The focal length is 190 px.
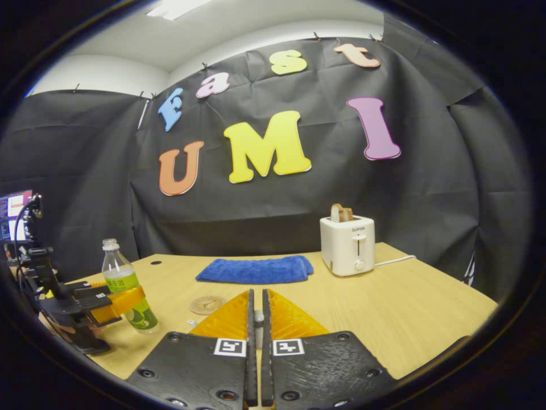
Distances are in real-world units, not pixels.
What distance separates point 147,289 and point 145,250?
2.131 ft

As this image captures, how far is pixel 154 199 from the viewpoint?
911 mm

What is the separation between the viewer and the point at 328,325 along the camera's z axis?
0.25 m

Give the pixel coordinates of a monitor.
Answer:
[14, 216]

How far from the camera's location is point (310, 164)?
693 mm

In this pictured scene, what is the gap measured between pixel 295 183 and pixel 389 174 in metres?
0.37

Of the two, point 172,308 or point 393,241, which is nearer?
point 172,308

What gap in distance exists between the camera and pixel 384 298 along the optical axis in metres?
0.30

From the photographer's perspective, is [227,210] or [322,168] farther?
[227,210]

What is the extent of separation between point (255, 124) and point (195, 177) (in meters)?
0.40

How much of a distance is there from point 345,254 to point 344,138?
471 millimetres

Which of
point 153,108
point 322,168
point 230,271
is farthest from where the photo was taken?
point 153,108

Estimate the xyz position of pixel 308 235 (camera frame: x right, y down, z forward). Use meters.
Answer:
(0.142, 0.132, 0.719)

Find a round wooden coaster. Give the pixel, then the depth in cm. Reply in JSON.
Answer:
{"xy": [206, 304], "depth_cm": 35.8}

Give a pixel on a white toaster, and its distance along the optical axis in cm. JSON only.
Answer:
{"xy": [347, 244], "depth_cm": 43.4}

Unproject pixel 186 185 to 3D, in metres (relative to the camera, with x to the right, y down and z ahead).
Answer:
(-0.425, -0.116, 0.859)

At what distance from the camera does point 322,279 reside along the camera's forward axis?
0.46 m

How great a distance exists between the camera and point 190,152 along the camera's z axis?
854 millimetres

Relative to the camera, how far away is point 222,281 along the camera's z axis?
504 mm

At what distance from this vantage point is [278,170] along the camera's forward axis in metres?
0.74

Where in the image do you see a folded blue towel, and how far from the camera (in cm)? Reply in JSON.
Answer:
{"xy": [255, 269], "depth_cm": 57.4}
